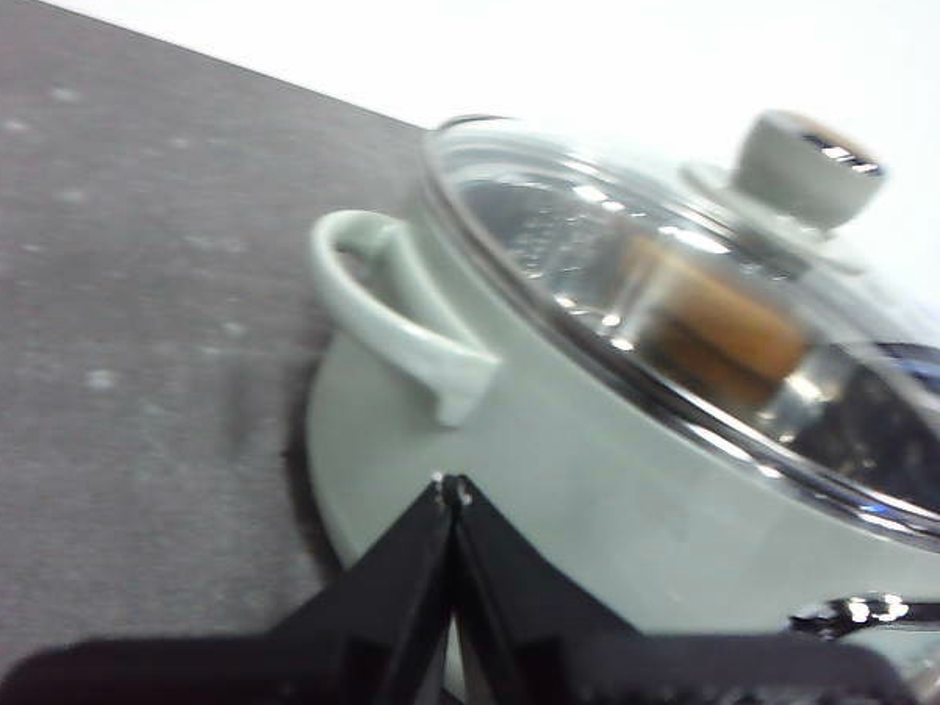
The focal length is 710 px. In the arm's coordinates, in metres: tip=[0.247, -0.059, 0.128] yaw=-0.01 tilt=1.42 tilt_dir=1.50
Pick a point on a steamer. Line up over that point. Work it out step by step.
Steamer: pixel (596, 497)
Spot straight below the gripper: below the image
Offset right in the image ~ 0.044 m
Offset up in the image ~ 0.031 m
Image right, in the arm's axes = (cos(yaw), sin(yaw)) = (cos(-0.01), sin(-0.01)) = (1.000, -0.010)
Image up, in the arm's axes = (-sin(yaw), cos(yaw)) = (0.010, 1.000)
Move = offset right * image right + offset up * image up = 0.044 * (1.000, -0.010) + 0.031 * (0.010, 1.000) = (0.044, 0.031) m
Goal = tip + move = (0.247, -0.059) + (0.044, 0.031) = (0.291, -0.028) m
Length of the move = sqrt(0.044**2 + 0.031**2) = 0.054 m
Lined up before the move (within 0.02 m)? 0.054 >= 0.02, so no
